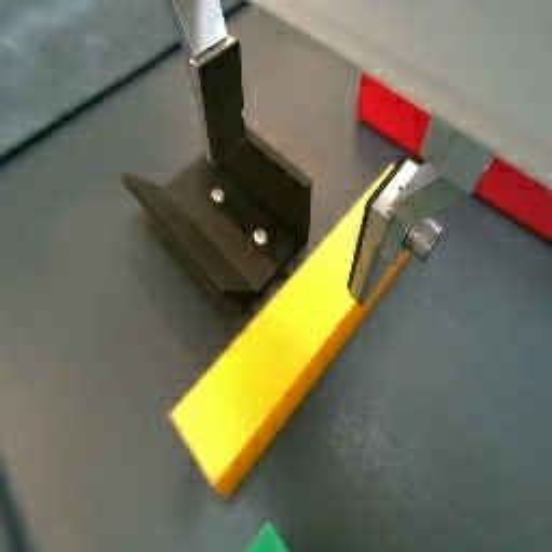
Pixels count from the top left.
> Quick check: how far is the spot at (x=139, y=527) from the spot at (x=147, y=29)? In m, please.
~0.385 m
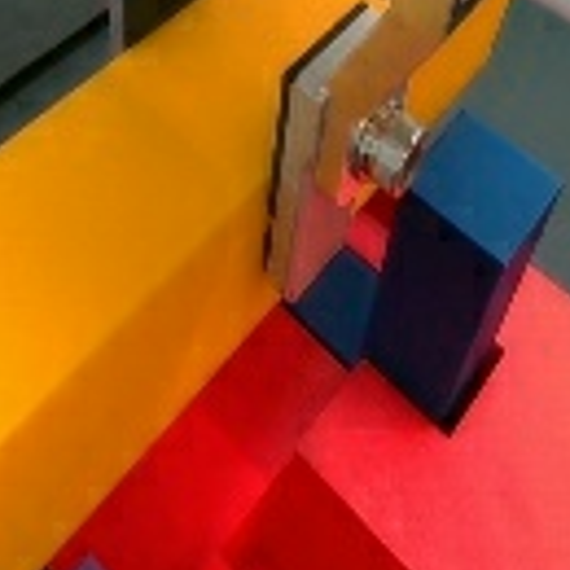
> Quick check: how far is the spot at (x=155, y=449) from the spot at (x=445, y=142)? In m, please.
~0.107 m
